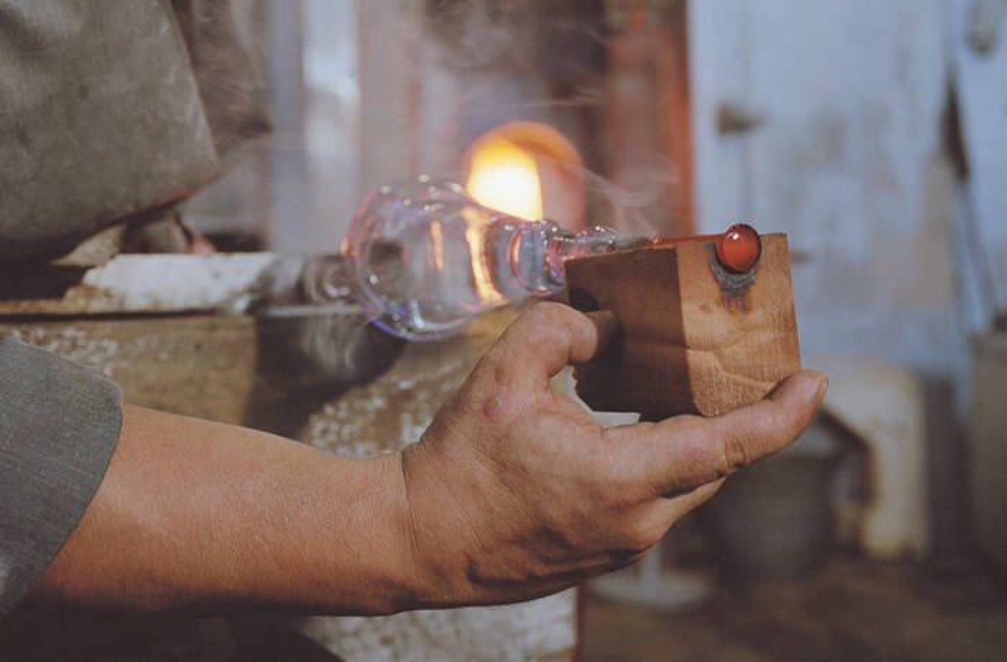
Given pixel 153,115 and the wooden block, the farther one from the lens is pixel 153,115.
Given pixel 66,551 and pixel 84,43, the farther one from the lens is pixel 84,43.
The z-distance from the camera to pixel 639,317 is 42 centimetres.
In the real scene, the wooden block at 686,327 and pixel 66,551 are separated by 25 centimetres, point to point.
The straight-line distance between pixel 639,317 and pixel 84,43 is 28 centimetres.
